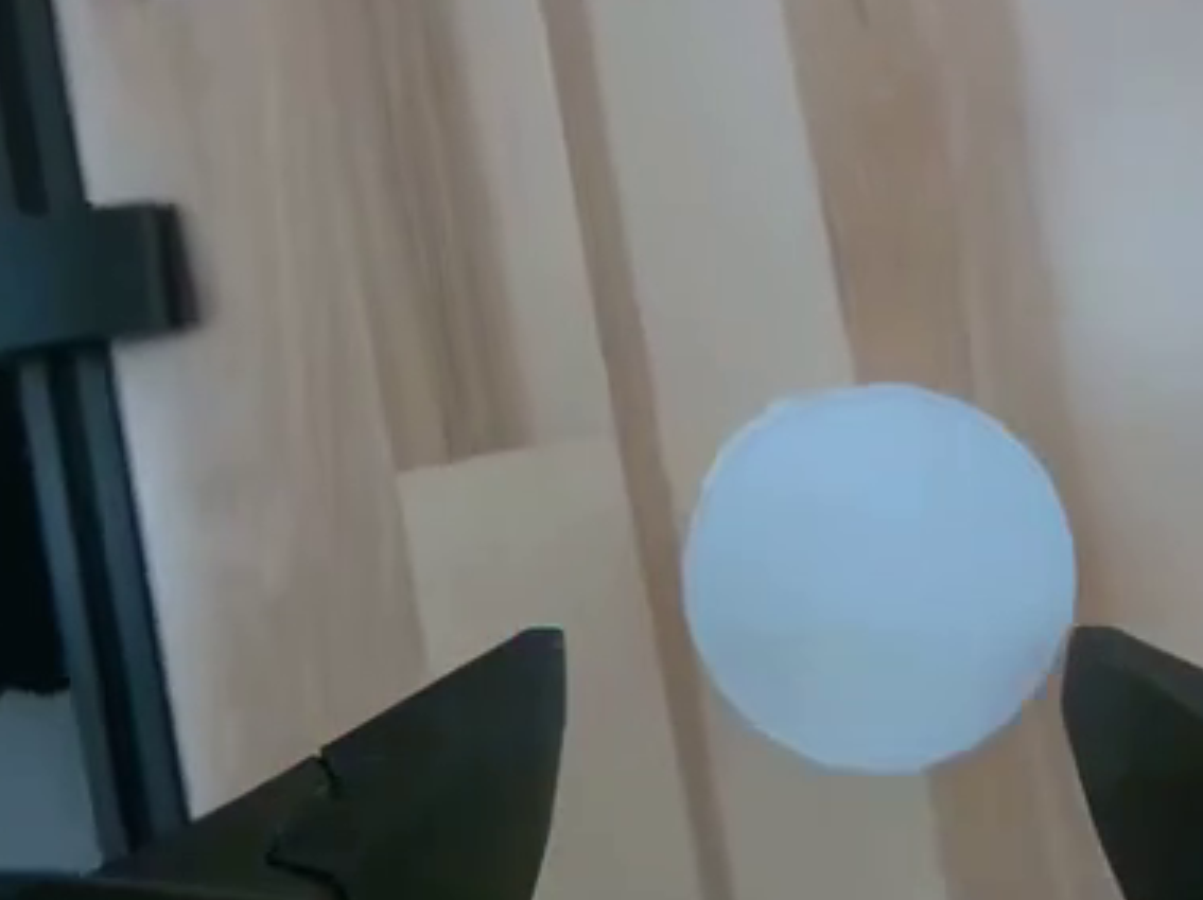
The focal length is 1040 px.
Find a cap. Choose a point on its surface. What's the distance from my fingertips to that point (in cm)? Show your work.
Where the fingertips would meet: at (816, 662), depth ≈ 10.9 cm
Cap: at (879, 577), depth ≈ 12.0 cm
Forward = object depth - fingertip depth = 12.0 - 10.9 = 1.1 cm
Right of the fingertips ≈ 0.8 cm
Down from the fingertips ≈ -0.8 cm
Distance = sqrt(forward^2 + right^2 + down^2) = sqrt(1.1^2 + 0.8^2 + (-0.8)^2) = 1.6 cm
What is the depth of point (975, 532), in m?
0.119
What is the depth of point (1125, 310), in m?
0.179
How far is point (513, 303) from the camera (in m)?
0.194
